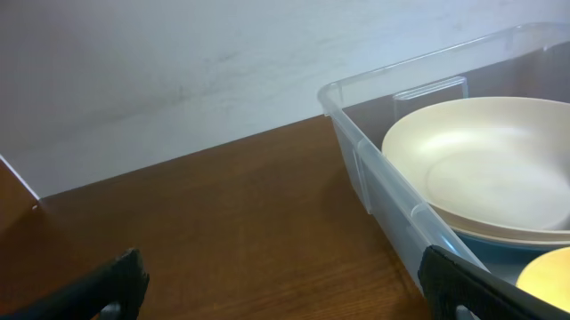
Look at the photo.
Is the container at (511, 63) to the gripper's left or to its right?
Right
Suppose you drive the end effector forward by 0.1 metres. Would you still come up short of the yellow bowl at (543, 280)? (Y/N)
N
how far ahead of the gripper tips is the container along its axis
0.301 metres
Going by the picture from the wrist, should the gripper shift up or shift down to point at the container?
Up
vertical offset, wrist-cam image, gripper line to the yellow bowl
Down 0.067 metres
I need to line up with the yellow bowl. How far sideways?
Right 0.155 metres
